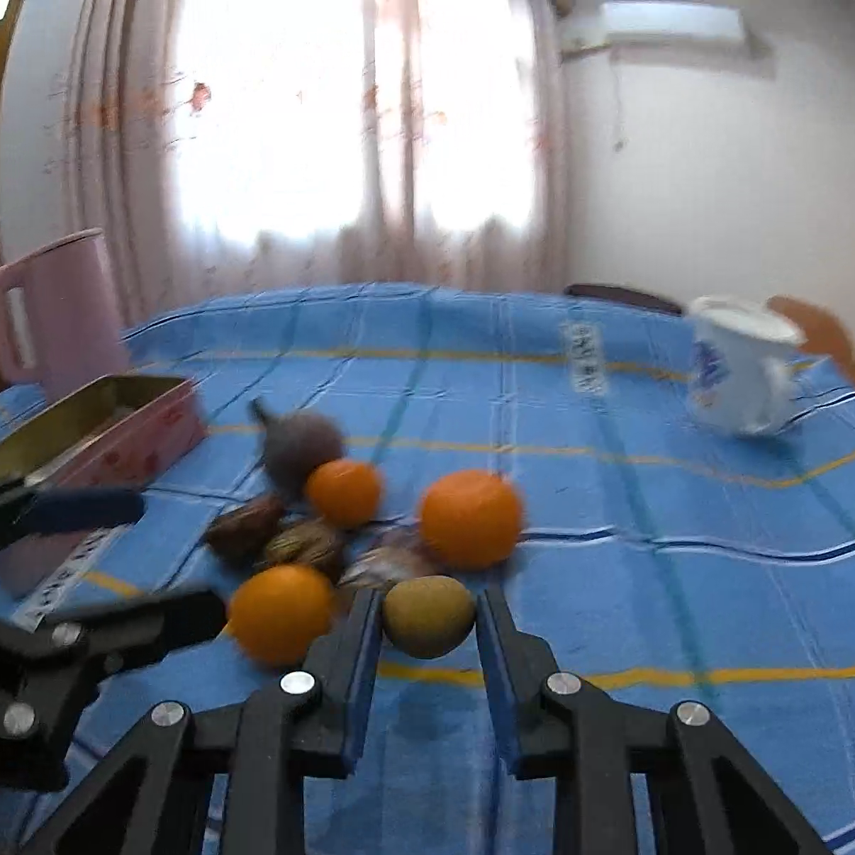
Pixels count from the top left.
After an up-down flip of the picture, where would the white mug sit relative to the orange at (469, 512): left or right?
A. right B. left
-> A
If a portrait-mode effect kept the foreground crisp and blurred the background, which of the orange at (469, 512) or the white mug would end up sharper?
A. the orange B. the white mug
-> A
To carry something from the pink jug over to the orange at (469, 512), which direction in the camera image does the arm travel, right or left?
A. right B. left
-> A
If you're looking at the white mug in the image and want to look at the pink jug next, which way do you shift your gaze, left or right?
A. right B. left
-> B
